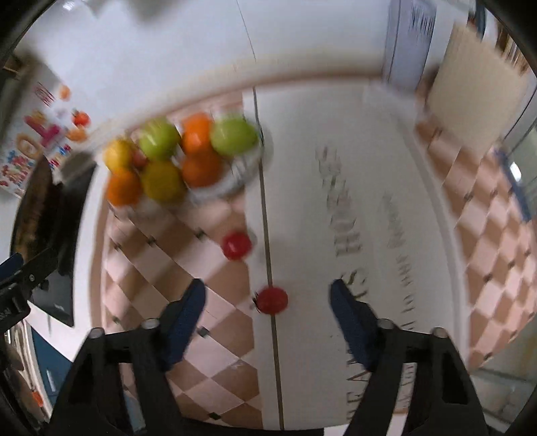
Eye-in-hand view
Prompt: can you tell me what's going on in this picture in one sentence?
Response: a gripper is reaching over a table with a patterned covering, where a bowl of colourful fruit sits near some small red round things.

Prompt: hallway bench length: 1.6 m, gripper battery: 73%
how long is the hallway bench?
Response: 1.6 m

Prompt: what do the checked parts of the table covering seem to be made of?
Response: fabric or printed vinyl

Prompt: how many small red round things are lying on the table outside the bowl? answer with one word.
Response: two

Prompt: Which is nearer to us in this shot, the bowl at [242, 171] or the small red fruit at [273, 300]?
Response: It looks like the small red fruit is nearer.

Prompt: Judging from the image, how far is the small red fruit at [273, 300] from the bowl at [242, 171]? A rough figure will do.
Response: Estimated: 6 inches.

